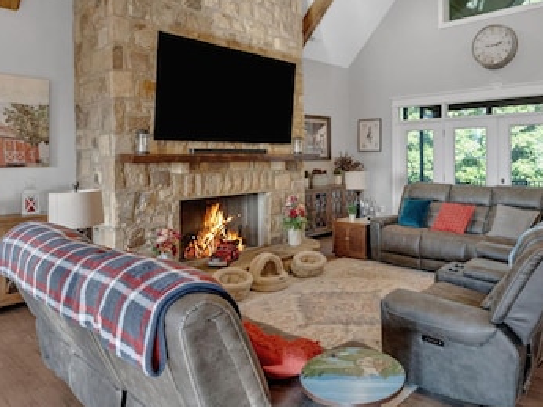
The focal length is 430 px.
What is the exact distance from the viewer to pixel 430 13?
666 centimetres

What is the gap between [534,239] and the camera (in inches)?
85.8

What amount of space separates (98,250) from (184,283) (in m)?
0.66

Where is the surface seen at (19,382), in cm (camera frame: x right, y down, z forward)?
(-152, 108, 312)

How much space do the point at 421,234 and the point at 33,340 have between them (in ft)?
12.5

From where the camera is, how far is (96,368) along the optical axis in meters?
2.26

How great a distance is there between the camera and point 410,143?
7.30 meters

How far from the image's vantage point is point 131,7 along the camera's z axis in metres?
4.35

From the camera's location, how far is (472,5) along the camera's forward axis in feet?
20.7

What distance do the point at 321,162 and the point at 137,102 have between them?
3891mm

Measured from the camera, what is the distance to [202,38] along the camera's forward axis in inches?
196

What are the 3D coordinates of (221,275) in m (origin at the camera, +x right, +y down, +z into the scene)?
(-0.46, 0.69, 4.53)

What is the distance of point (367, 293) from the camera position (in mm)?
4372

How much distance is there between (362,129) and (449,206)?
3.14 meters

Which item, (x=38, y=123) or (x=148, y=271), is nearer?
(x=148, y=271)

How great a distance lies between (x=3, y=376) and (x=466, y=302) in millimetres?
3003

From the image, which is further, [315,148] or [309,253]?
[315,148]

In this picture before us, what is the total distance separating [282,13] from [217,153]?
227 centimetres

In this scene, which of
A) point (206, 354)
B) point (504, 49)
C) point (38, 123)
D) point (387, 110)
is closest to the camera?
point (206, 354)

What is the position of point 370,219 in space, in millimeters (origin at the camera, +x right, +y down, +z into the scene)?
(1340, 199, 5713)

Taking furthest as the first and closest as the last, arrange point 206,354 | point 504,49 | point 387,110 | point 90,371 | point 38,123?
point 387,110
point 504,49
point 38,123
point 90,371
point 206,354

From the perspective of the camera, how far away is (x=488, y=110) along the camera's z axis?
6.19 metres
